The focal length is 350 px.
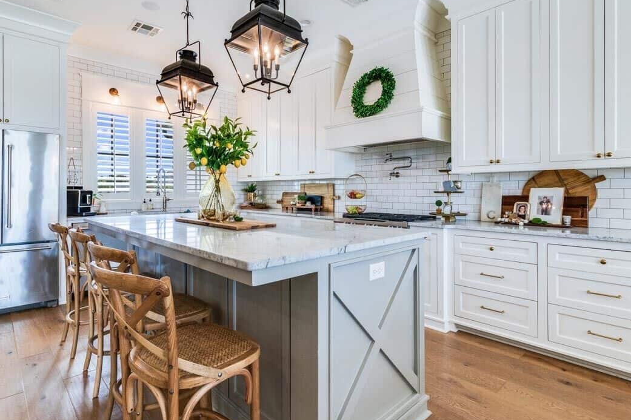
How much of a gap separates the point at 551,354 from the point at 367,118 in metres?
2.62

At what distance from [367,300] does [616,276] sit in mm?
1865

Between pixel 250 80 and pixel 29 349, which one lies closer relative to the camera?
pixel 29 349

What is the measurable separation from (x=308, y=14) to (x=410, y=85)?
1.27m

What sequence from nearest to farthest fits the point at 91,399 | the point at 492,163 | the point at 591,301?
1. the point at 91,399
2. the point at 591,301
3. the point at 492,163

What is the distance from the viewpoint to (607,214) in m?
2.84

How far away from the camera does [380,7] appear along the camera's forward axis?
3.44 metres

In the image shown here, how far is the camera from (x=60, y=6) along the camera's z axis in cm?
328

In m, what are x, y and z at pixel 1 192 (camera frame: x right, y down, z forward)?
(-3.09, -0.17, 3.29)

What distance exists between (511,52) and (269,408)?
10.4 feet

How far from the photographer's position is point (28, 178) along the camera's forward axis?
3.44 m

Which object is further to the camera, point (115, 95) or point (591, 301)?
point (115, 95)

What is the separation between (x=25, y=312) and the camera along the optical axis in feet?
11.4

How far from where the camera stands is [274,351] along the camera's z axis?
5.21 feet

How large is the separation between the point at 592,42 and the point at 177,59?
4.56m

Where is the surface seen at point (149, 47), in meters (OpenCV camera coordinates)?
(-2.11, -2.07, 4.29)

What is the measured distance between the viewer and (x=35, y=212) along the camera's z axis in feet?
11.5

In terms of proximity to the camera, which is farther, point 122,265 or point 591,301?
point 591,301

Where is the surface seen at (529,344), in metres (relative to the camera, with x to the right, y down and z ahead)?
(1.62, 1.03, 2.75)

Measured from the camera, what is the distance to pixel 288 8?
3.45 m

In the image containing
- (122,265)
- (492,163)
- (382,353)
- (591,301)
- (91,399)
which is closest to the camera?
(122,265)

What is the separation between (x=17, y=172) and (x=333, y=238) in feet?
11.8

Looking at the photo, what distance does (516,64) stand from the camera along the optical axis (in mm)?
2914
